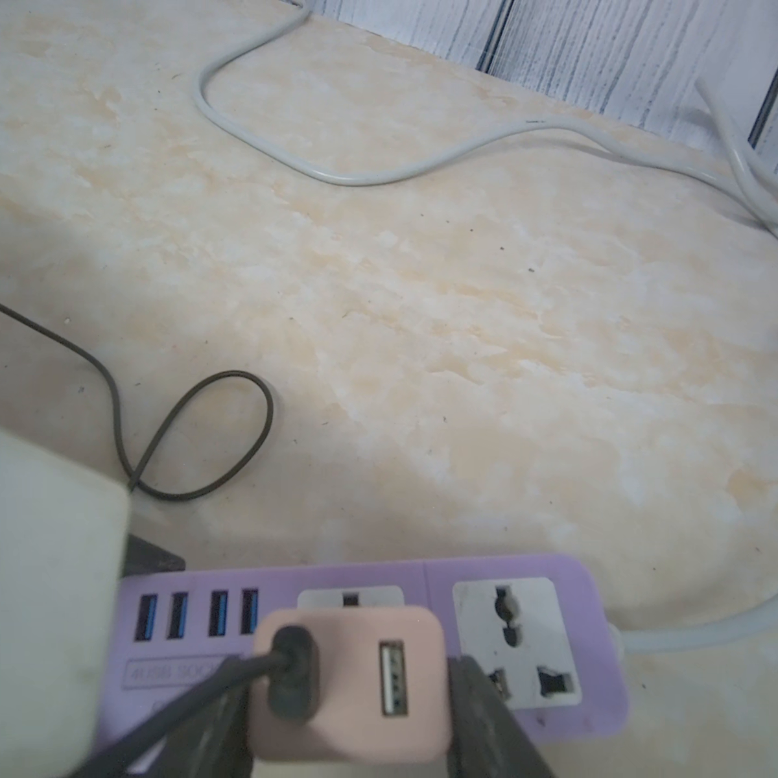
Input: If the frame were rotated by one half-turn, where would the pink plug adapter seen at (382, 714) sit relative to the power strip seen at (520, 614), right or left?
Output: right
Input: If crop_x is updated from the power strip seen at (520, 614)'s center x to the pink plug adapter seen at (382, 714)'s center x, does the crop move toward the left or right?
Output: left
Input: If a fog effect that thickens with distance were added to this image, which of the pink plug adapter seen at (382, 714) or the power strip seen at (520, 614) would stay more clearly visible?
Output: the pink plug adapter
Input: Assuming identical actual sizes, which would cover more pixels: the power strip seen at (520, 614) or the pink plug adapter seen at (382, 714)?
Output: the pink plug adapter
